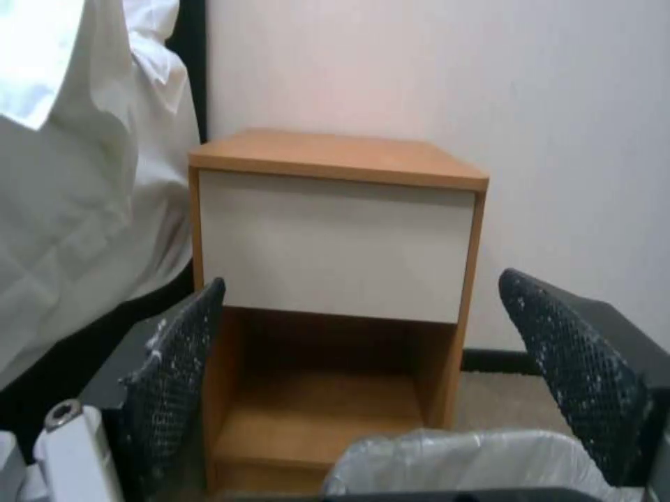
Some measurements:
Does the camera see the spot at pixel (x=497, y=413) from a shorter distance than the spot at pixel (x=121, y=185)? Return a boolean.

False

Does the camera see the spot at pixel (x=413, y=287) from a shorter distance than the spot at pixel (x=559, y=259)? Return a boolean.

True

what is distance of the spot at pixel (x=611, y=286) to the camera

86.2cm

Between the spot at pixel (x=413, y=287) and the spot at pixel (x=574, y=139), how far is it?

55.9cm

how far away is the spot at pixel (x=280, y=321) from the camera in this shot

81.6cm

